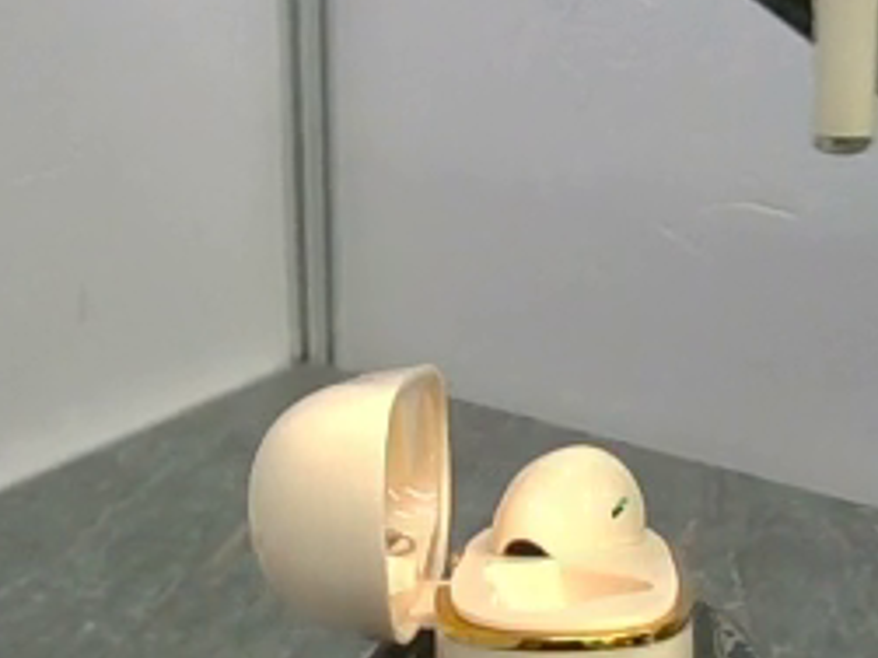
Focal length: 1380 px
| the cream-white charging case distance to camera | 0.109 m |
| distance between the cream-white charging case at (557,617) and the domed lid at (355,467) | 0.020 m |
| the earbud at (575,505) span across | 0.013 m |
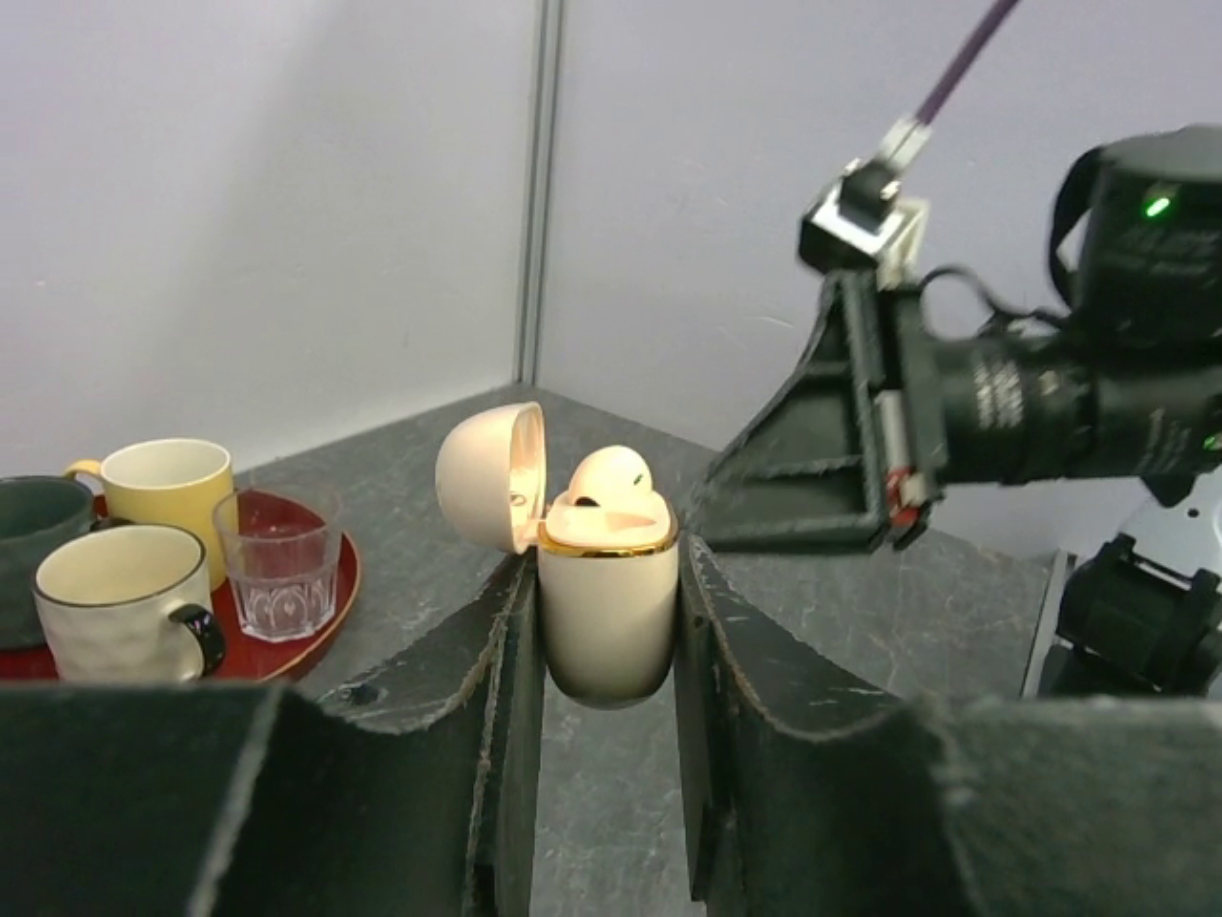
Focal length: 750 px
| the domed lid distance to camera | 0.110 m |
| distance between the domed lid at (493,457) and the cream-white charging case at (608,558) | 0.022 m |
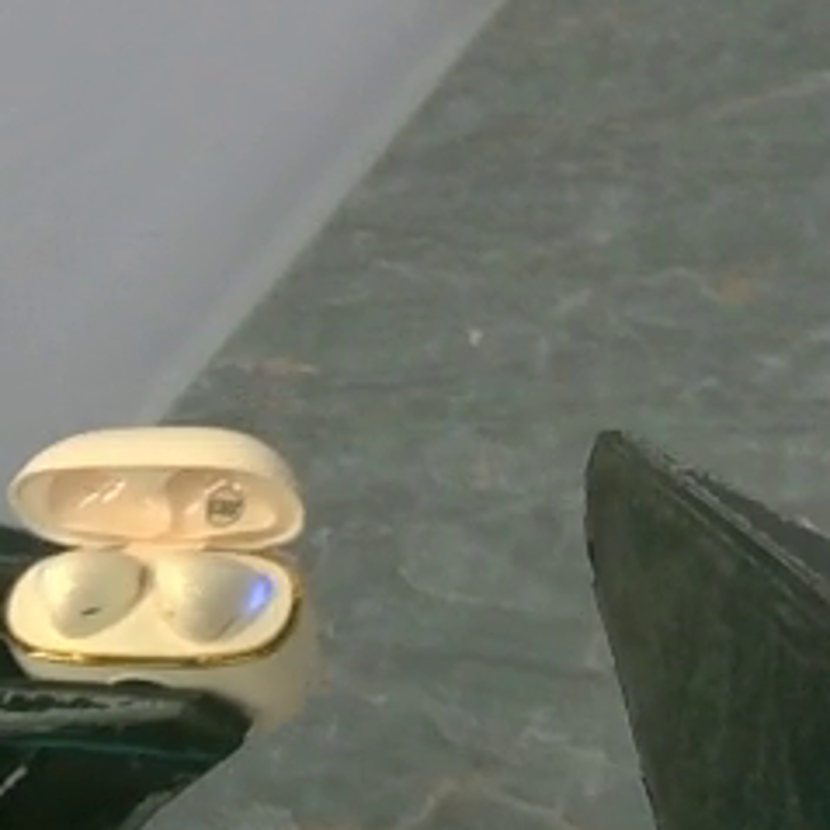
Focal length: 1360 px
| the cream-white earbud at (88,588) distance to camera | 0.230 m |
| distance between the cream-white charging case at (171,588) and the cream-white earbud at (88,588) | 0.014 m |
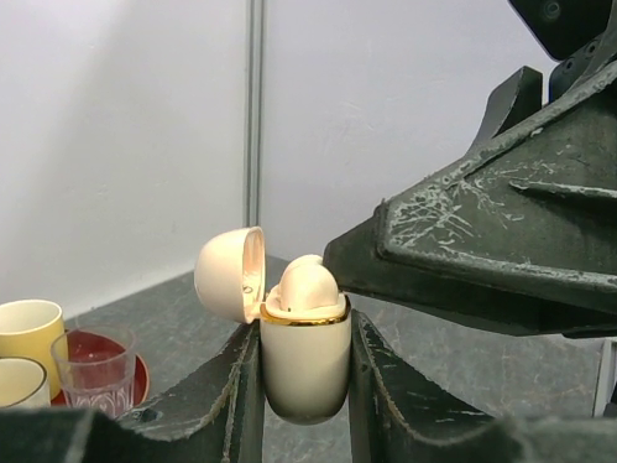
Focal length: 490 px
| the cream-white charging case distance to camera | 0.110 m |
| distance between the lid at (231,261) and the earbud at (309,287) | 0.019 m |
